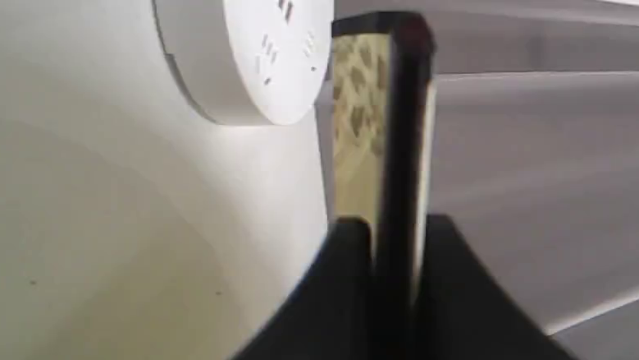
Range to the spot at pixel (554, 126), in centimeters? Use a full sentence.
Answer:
The spot at pixel (554, 126) has a depth from the camera of 117.6 cm.
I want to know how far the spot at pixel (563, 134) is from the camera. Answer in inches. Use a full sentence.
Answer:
Measured from the camera, the spot at pixel (563, 134) is 46.3 in away.
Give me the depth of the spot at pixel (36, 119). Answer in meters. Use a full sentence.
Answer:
The distance between the lens and the spot at pixel (36, 119) is 0.249 m.
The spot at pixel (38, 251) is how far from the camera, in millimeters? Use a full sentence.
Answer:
The spot at pixel (38, 251) appears at a camera distance of 250 mm.
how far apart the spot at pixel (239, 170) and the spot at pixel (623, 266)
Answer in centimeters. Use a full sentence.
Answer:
distance from the spot at pixel (239, 170) to the spot at pixel (623, 266) is roughly 101.7 cm
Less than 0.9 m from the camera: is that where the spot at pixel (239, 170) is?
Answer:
yes
